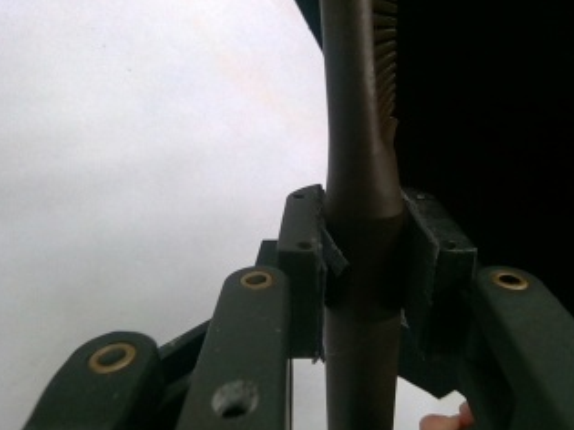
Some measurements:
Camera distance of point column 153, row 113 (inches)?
Around 8.3 inches.
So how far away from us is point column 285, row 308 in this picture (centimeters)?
It's roughly 6.6 centimeters from the lens.
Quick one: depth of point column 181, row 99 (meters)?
Approximately 0.229 meters.
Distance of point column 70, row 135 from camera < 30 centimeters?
Yes.
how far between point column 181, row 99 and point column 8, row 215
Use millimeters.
approx 111 millimeters
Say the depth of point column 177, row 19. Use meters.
I'd say 0.252 meters.
